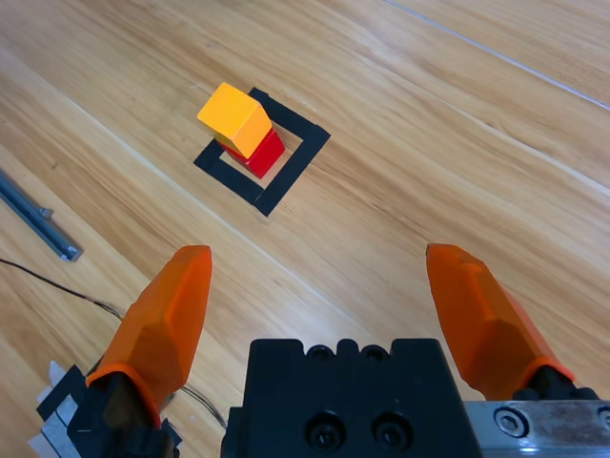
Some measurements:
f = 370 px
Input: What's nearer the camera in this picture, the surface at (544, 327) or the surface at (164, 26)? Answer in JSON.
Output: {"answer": "surface at (544, 327)"}
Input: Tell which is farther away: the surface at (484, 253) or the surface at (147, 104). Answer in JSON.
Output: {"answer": "surface at (147, 104)"}
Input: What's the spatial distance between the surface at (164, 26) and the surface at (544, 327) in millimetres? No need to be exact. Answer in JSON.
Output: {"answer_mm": 498}
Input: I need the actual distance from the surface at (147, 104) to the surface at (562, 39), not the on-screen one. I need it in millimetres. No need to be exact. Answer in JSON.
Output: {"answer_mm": 424}
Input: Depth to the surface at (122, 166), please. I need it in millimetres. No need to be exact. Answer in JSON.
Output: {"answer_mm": 401}
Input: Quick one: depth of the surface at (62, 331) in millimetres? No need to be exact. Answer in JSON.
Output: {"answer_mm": 372}
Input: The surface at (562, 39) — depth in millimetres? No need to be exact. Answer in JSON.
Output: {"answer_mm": 346}
